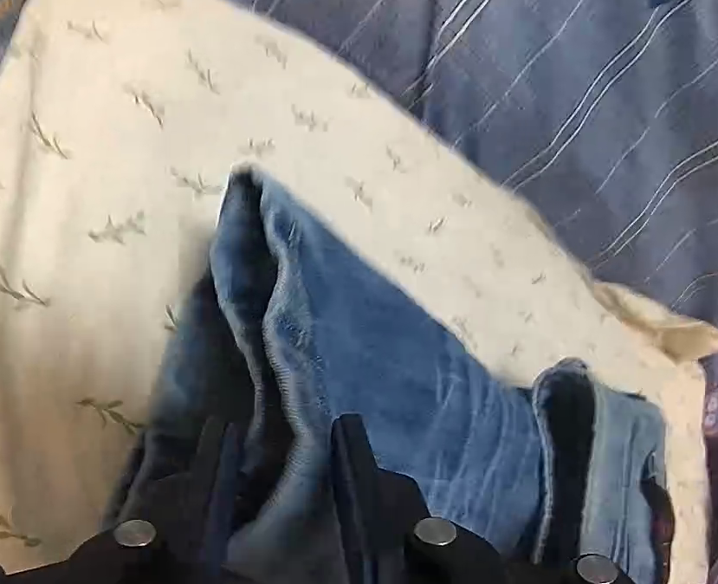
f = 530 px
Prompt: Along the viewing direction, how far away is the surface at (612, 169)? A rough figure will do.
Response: 46 centimeters

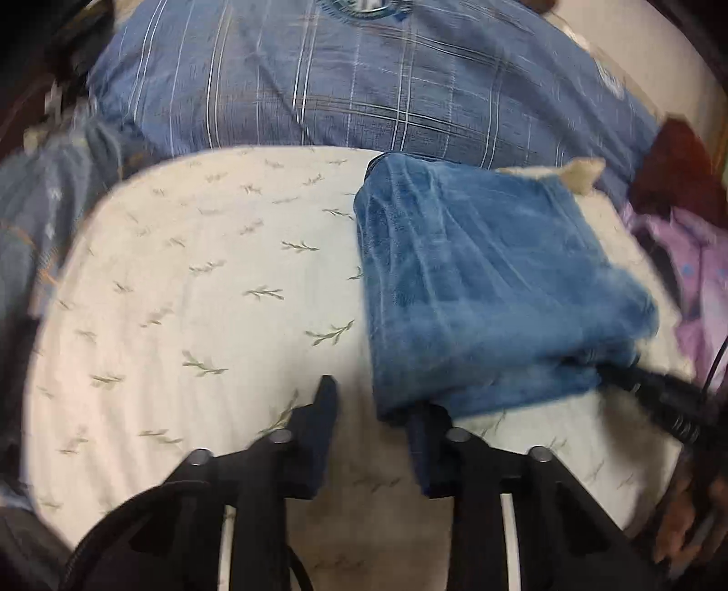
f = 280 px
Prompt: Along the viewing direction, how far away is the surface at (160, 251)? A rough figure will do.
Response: 21 centimeters

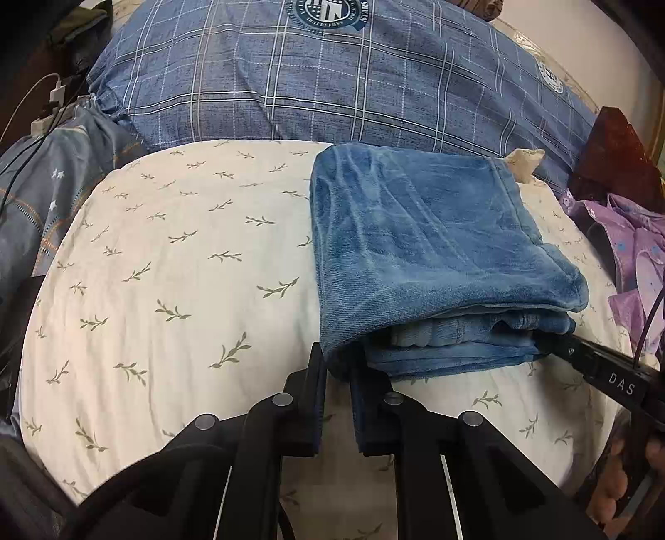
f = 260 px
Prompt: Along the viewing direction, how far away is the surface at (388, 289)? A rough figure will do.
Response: 10 centimeters

